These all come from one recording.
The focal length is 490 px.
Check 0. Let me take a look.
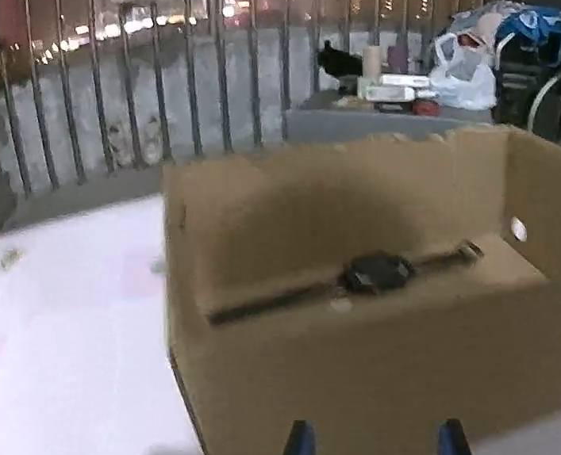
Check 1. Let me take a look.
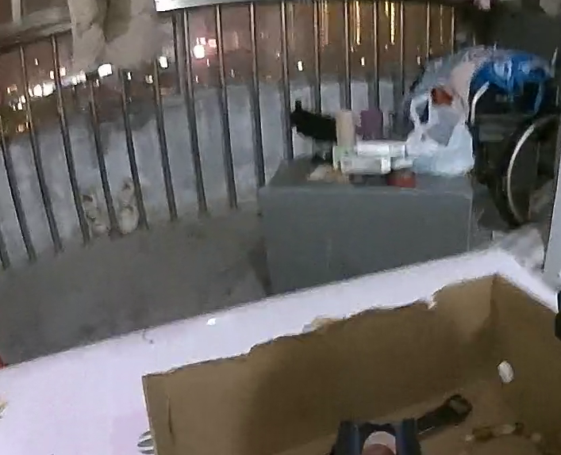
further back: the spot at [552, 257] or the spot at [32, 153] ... the spot at [32, 153]
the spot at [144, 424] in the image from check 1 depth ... 0.427 meters
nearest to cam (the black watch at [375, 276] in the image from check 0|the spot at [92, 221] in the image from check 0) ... the black watch at [375, 276] in the image from check 0
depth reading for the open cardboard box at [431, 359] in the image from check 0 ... 0.193 meters
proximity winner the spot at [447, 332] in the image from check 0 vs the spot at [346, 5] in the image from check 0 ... the spot at [447, 332] in the image from check 0
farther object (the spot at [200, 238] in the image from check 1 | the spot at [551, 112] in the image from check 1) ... the spot at [200, 238] in the image from check 1
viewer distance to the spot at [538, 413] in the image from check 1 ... 0.338 meters
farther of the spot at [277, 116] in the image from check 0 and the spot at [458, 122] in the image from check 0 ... the spot at [277, 116] in the image from check 0
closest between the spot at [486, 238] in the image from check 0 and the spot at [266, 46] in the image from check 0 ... the spot at [486, 238] in the image from check 0
